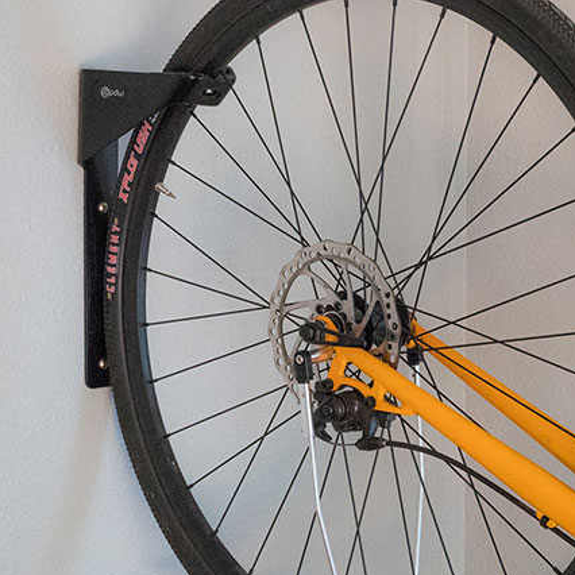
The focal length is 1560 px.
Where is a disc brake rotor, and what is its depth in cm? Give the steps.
Location: (335, 298)
Endpoints: (271, 294), (397, 309)
Apparent size = √((397 - 271)² + (309 - 294)²) = 127 px
True size ≈ 11.6 cm
Distance = focal length · true size / apparent size = 1560 · 11.6 / 127 = 142.5 cm
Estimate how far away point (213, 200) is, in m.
1.621
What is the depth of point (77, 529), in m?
1.490
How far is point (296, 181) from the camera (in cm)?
172.4
